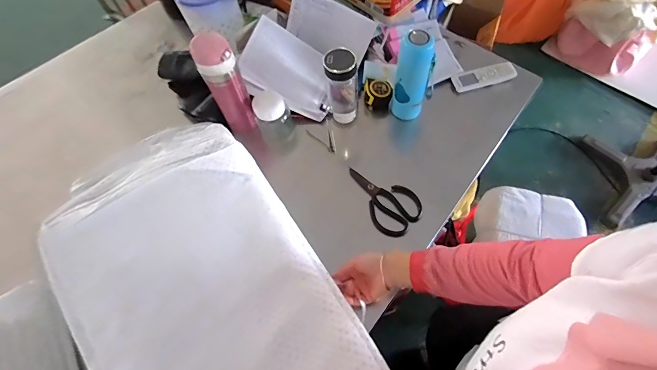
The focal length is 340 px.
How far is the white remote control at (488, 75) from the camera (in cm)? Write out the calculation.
Edges: (452, 84), (515, 68)
Real size parallel to the image plane ~ 16.3 cm
Size in the image = sqrt((515 - 452)**2 + (84 - 68)**2) = 65 px
Distance from the camera = focal length * real size / size in the image = 340 * 16.3 / 65 = 85.3 cm
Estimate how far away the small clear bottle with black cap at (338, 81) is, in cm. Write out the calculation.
Edges: (337, 48), (349, 123)
Real size parallel to the image plane ~ 16.2 cm
Size in the image = sqrt((349 - 337)**2 + (123 - 48)**2) = 76 px
Distance from the camera = focal length * real size / size in the image = 340 * 16.2 / 76 = 72.5 cm
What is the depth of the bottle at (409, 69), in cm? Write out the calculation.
Edges: (421, 29), (405, 121)
Real size parallel to the image plane ~ 19.7 cm
Size in the image = sqrt((421 - 405)**2 + (121 - 29)**2) = 93 px
Distance from the camera = focal length * real size / size in the image = 340 * 19.7 / 93 = 72.0 cm
